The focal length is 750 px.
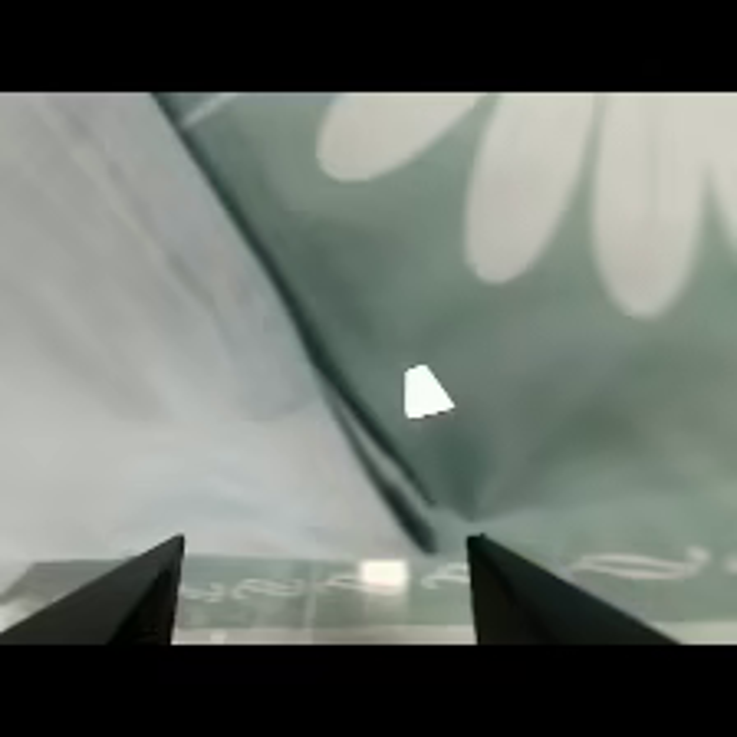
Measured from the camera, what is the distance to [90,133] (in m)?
0.145

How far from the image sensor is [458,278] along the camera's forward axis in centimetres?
14.0

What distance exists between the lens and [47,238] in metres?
0.170

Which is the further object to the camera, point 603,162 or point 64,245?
point 64,245

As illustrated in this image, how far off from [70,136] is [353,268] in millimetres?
61

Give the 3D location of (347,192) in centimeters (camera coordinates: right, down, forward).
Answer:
(0.5, -3.9, 13.5)

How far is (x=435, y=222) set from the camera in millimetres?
134

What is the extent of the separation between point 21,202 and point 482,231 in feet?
0.327

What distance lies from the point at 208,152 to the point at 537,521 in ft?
0.371

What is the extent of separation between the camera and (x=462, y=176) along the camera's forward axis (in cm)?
12.6

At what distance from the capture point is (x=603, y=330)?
138 millimetres

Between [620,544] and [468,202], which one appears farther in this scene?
[620,544]

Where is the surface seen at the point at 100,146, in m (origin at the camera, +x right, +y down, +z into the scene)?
(-0.043, -0.051, 0.147)

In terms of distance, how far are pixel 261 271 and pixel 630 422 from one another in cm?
8.0

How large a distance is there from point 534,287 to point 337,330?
4.3 centimetres

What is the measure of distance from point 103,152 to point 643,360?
110 millimetres

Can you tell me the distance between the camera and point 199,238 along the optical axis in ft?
0.507

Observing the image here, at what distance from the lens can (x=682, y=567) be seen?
6.94 inches

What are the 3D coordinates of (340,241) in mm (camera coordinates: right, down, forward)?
(4, -32, 144)

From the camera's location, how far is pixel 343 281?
0.150 metres
